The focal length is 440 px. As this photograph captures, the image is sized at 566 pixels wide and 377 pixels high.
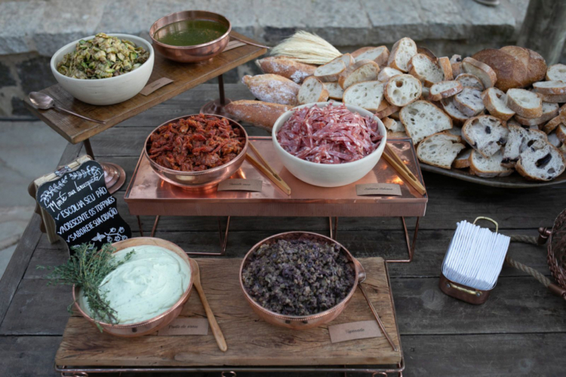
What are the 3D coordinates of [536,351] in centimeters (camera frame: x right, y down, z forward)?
(91, 59, 159)

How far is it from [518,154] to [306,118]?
110 cm

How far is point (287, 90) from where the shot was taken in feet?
8.41

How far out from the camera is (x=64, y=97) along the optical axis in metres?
2.00

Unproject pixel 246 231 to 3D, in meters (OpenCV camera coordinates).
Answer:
(-0.17, 0.20, 2.10)

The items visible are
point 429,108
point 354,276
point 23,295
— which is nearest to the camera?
point 354,276

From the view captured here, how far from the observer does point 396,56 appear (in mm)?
2518

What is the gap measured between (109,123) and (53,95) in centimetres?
37

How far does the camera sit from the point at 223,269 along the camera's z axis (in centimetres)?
164

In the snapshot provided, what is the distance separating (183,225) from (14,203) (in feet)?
7.93

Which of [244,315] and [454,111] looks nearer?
[244,315]

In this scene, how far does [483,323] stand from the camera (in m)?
1.68

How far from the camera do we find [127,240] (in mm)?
1586

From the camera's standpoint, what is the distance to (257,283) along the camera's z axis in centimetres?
144

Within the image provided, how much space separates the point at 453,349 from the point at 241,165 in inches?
42.7

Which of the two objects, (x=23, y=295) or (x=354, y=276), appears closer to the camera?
(x=354, y=276)

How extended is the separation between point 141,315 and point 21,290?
2.54 ft

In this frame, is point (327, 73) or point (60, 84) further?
point (327, 73)

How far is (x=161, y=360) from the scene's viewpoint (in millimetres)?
1369

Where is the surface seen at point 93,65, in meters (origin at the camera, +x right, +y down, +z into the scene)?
(-0.81, -0.53, 1.89)

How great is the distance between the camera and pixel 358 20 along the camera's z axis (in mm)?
4086

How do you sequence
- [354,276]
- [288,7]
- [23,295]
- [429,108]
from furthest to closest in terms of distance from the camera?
1. [288,7]
2. [429,108]
3. [23,295]
4. [354,276]

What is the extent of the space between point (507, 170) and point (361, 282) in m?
1.06
